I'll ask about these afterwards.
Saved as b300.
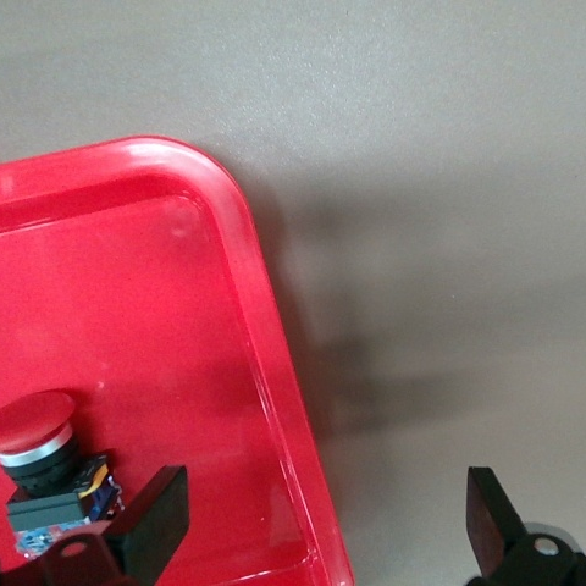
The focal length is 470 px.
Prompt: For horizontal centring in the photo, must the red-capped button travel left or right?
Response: right

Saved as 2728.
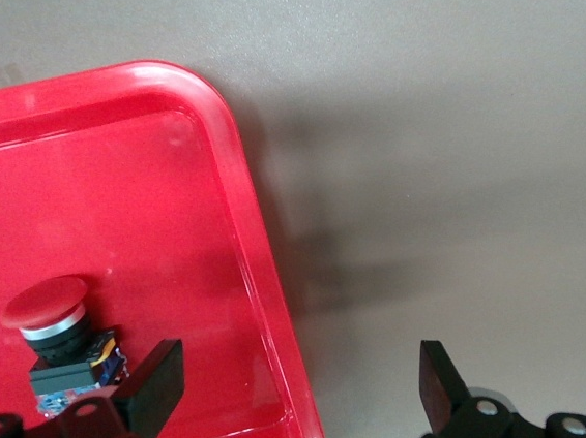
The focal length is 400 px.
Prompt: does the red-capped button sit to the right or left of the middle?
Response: left

